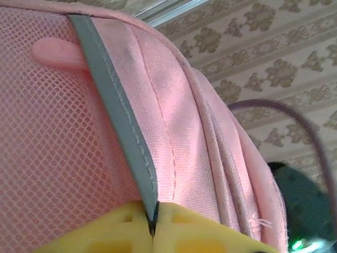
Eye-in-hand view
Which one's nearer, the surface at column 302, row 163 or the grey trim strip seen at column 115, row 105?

the grey trim strip seen at column 115, row 105

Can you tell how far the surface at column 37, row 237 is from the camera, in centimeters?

10.0 cm

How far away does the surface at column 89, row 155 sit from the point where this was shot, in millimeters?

108 mm

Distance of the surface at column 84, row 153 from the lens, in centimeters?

10.8 cm

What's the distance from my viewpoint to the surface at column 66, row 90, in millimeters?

111 mm

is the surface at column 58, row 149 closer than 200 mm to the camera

yes

